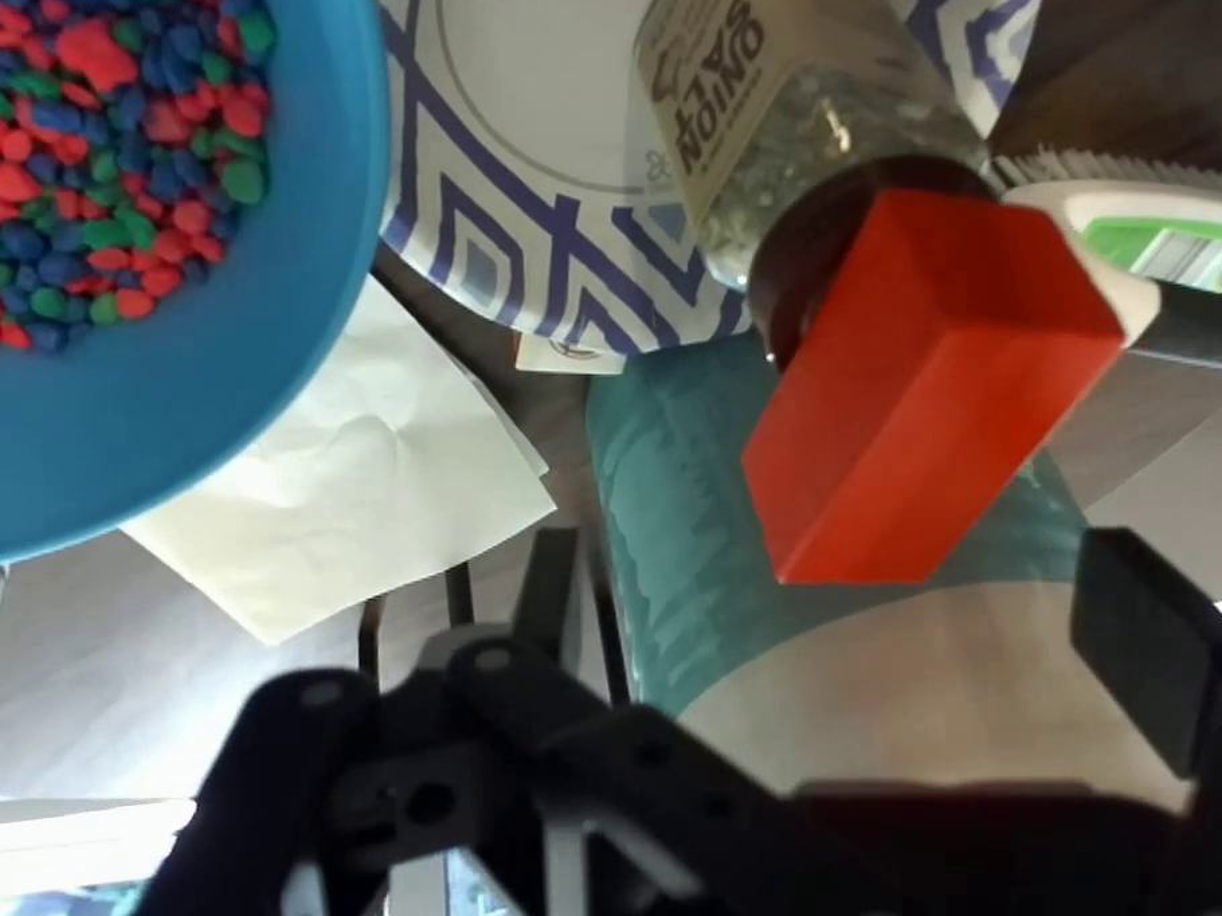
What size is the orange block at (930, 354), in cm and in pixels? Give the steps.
True size ~ 6.7 cm
Endpoints: (767, 546), (1047, 218)
Size in the image = sqrt((1047 - 767)**2 + (546 - 218)**2) = 431 px
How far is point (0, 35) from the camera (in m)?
0.16
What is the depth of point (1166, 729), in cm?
13.4
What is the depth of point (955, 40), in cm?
21.7
